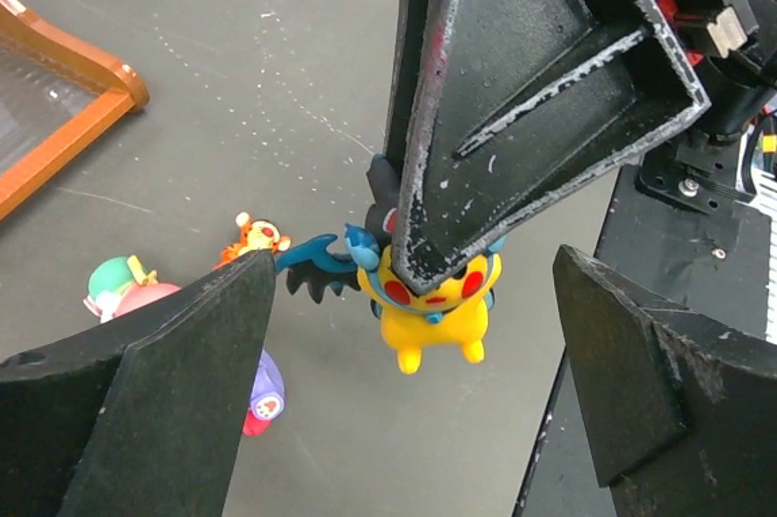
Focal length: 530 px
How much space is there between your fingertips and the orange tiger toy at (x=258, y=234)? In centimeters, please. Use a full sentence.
The gap from the gripper tips to the orange tiger toy at (x=258, y=234) is around 17 centimeters.
